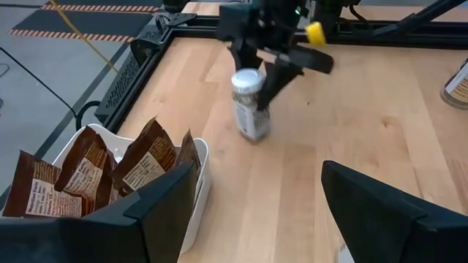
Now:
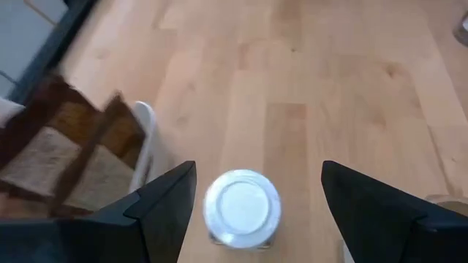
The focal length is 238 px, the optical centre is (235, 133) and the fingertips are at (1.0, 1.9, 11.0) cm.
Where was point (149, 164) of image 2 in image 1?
[200, 188]
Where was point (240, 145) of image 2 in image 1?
[263, 176]
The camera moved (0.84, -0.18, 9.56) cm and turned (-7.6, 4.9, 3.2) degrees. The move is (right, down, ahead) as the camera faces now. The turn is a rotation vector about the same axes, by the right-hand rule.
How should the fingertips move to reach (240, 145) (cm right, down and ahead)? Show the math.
Same point in image 1: (263, 176)
Lens distortion: small
Without the rotation = (263, 176) rotated by (7.6, -4.9, -3.2) degrees = (244, 143)
Disparity in x = 244 - 240 = 4 px, too small to triangulate
Estimated depth ~ 26.9 cm
Right of the camera = (x - centre x) * depth / focal length = (240 - 235) * 26.9 / 238 = 0.6 cm
Down from the camera = (y - centre y) * depth / focal length = (145 - 133) * 26.9 / 238 = 1.4 cm
Offset = (right, down, depth) - fingertips = (0.6, 1.4, 26.9) - (1.0, 1.9, 11.0) = (-0.4, -0.5, 15.9) cm
If I closed now, would that point be between the fingertips? no
